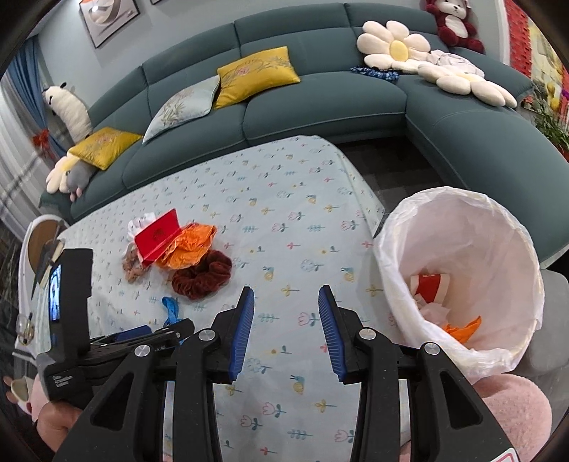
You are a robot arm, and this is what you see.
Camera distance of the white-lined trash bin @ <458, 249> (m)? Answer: About 0.300 m from the camera.
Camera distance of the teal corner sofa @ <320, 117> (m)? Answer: About 0.746 m from the camera.
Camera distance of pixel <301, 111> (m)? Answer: About 0.739 m from the camera.
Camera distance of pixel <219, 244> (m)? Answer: About 0.321 m from the camera.
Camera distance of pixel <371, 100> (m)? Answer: About 0.698 m from the camera.
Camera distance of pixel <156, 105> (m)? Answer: About 1.090 m from the camera.
